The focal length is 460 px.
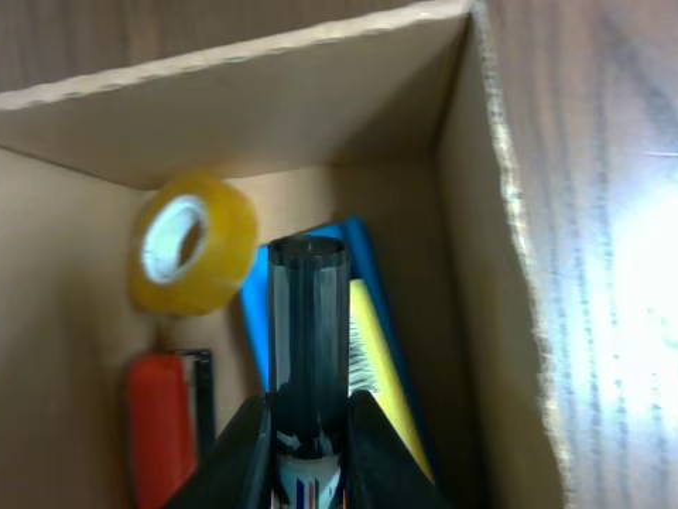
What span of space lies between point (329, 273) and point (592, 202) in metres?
0.147

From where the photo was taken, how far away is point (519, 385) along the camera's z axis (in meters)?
0.107

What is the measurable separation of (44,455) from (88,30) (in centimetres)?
19.3

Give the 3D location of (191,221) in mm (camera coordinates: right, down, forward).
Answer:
(-59, -13, 178)

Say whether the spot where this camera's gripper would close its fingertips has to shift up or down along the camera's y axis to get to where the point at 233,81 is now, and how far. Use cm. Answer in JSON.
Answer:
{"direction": "up", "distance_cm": 7.5}

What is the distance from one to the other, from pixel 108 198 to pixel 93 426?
8.6cm

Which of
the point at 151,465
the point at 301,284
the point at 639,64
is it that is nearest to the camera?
the point at 301,284

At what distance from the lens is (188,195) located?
174 mm

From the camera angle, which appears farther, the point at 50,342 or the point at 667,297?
the point at 667,297

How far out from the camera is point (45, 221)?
0.467 ft

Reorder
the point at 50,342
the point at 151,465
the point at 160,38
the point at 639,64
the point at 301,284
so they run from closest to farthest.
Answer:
1. the point at 301,284
2. the point at 50,342
3. the point at 151,465
4. the point at 639,64
5. the point at 160,38

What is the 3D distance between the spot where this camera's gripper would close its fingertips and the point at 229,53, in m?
0.079

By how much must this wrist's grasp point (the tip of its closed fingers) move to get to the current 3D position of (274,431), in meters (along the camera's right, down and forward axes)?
(-0.003, -0.002, -0.014)

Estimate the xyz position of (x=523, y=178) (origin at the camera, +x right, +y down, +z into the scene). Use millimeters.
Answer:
(72, -30, 187)

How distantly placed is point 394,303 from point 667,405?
0.105m

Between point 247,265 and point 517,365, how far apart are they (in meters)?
0.105

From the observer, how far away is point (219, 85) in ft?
0.358

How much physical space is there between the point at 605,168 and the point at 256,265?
14.0 cm

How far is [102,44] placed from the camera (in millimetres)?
213

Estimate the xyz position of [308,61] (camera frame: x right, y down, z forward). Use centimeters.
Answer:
(-0.7, -4.4, 10.3)

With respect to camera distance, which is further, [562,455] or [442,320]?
[442,320]

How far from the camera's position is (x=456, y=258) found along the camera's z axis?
17.3cm

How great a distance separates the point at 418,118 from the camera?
14.8 centimetres

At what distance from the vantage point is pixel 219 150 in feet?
0.515

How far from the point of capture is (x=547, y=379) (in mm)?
89

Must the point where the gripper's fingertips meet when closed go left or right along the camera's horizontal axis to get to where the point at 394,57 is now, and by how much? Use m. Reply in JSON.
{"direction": "right", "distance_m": 0.021}

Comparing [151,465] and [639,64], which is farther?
[639,64]
